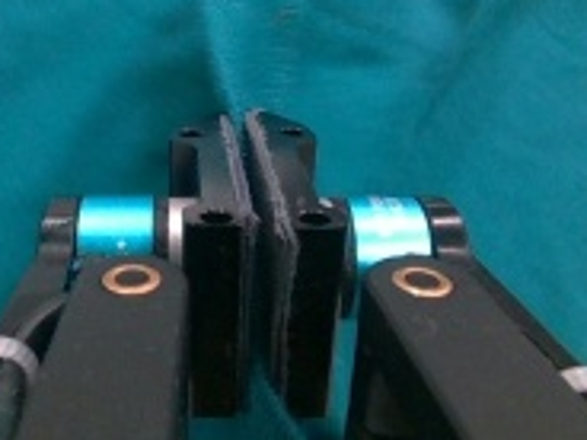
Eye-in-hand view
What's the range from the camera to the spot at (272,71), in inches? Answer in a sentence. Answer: Measured from the camera, the spot at (272,71) is 6.8 inches away.
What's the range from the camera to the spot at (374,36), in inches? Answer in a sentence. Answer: Measured from the camera, the spot at (374,36) is 7.8 inches away.
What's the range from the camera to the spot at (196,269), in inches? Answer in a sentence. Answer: Measured from the camera, the spot at (196,269) is 3.4 inches away.
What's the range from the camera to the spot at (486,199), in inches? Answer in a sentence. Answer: Measured from the camera, the spot at (486,199) is 7.5 inches away.
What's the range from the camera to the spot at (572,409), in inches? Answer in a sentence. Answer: Measured from the camera, the spot at (572,409) is 2.4 inches away.
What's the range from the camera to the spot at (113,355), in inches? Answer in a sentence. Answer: Measured from the camera, the spot at (113,355) is 2.4 inches away.
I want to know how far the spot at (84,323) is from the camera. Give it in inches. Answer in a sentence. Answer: The camera sees the spot at (84,323) at a depth of 2.6 inches.
